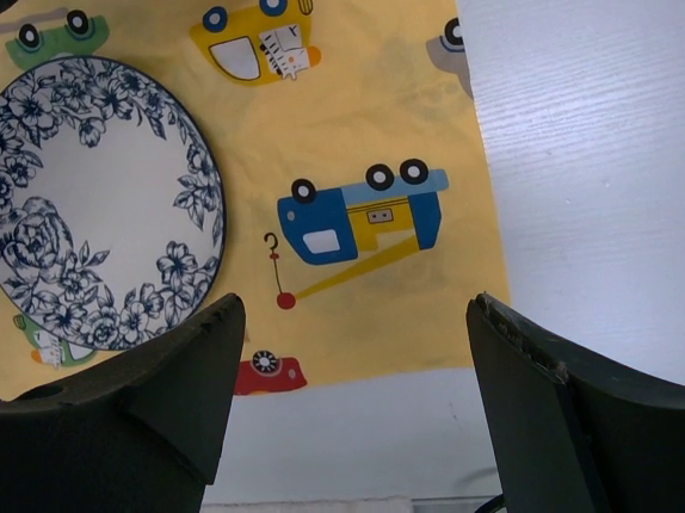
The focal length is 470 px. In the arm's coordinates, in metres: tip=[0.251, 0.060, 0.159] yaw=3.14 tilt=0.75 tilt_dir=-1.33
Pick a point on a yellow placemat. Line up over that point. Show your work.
Yellow placemat: pixel (333, 86)
Where the gripper would land: (414, 234)
Error right in the picture: about -0.053 m
Error up in the picture: about 0.099 m
Picture right, in the arm's axes = (cos(yaw), sin(yaw)) = (cos(3.14), sin(3.14)) = (-1.000, 0.002)
Picture up, in the arm's axes = (-sin(yaw), cos(yaw)) = (-0.002, -1.000)
Move = error right * picture right + error up * picture up = -0.053 * (-1.000, 0.002) + 0.099 * (-0.002, -1.000) = (0.053, -0.099) m
Goal = tip + move = (0.251, 0.060) + (0.053, -0.099) = (0.304, -0.039) m
Distance to move = sqrt(0.053^2 + (-0.099)^2) = 0.112 m
Already lined up (within 0.02 m)? 0.112 >= 0.02, so no
